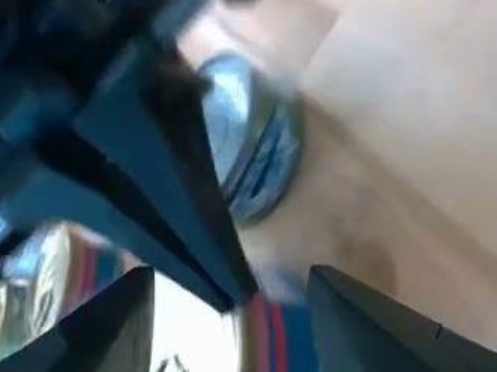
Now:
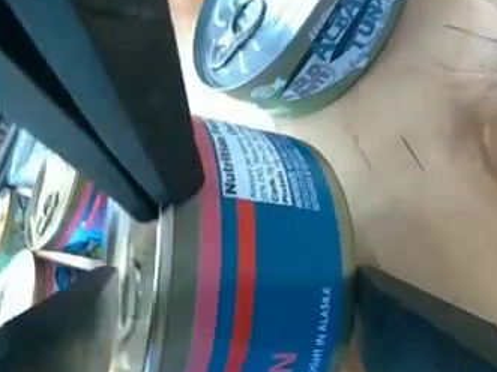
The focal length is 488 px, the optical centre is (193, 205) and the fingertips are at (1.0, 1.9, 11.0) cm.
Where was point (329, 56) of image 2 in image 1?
[249, 195]
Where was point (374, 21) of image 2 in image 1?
[278, 168]
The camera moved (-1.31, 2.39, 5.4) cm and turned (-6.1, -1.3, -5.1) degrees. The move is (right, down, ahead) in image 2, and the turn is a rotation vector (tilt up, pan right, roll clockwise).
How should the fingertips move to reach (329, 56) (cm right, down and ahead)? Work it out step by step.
In image 1: (249, 195)
Lens distortion: small
Without the rotation = (249, 195) rotated by (6.1, 1.3, 5.1) degrees = (264, 148)
Disparity in y = 148 - 56 = 92 px
Pixels from centre = 148 - 205 = -57 px
Depth = (focal length * move down - pixels from centre * move ahead) / disparity = (488 * 2.39 - (-57) * 5.4) / 92 = (1166.32 - (-307.8)) / 92 = 1474.12 / 92 = 16.0 cm
Right of the camera = (x - centre x) * depth / focal length = (329 - 193) * 16.0 / 488 = 4.5 cm
Down from the camera = (y - centre y) * depth / focal length = (56 - 205) * 16.0 / 488 = -4.9 cm
From the fingertips = (right, down, depth) - fingertips = (4.5, -4.9, 16.0) - (1.0, 1.9, 11.0) = (3.5, -6.8, 5.0) cm
Would the fingertips close on that exact spot? no
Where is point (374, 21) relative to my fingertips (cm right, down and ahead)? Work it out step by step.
In image 1: (278, 168)
Lens distortion: small
Without the rotation = (278, 168) rotated by (6.1, 1.3, 5.1) degrees = (296, 123)
Disparity in y = 123 - 21 = 102 px
Pixels from centre = 123 - 205 = -82 px
Depth = (focal length * move down - pixels from centre * move ahead) / disparity = (488 * 2.39 - (-82) * 5.4) / 102 = (1166.32 - (-442.8)) / 102 = 1609.12 / 102 = 15.8 cm
Right of the camera = (x - centre x) * depth / focal length = (374 - 193) * 15.8 / 488 = 5.9 cm
Down from the camera = (y - centre y) * depth / focal length = (21 - 205) * 15.8 / 488 = -6.0 cm
From the fingertips = (right, down, depth) - fingertips = (5.9, -6.0, 15.8) - (1.0, 1.9, 11.0) = (4.9, -7.9, 4.8) cm
Would the fingertips close on that exact spot? no
